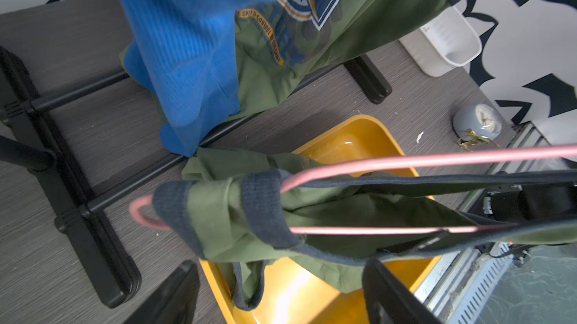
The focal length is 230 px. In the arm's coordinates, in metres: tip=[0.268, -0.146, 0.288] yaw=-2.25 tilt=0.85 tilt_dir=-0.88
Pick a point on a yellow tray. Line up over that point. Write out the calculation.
Yellow tray: at (305, 319)
Going straight down, the gripper lands at: (236, 246)
Gap right in the picture ≈ 0.107 m
Gap up in the picture ≈ -0.095 m
Picture right, in the arm's axes = (cos(yaw), sin(yaw)) = (cos(-2.25), sin(-2.25)) = (-0.628, -0.778)
Picture up, in the arm's axes = (-sin(yaw), cos(yaw)) = (0.778, -0.628)
Move = gap right × picture right + gap up × picture up = 0.107 × (-0.628, -0.778) + (-0.095) × (0.778, -0.628) = (-0.141, -0.024) m
Target = tip + move = (0.268, -0.146) + (-0.141, -0.024) = (0.127, -0.170) m
Length of the move = √((-0.141)² + (-0.024)²) = 0.143 m
Lined up before moving (within 0.02 m)? 0.143 ≥ 0.02, so no
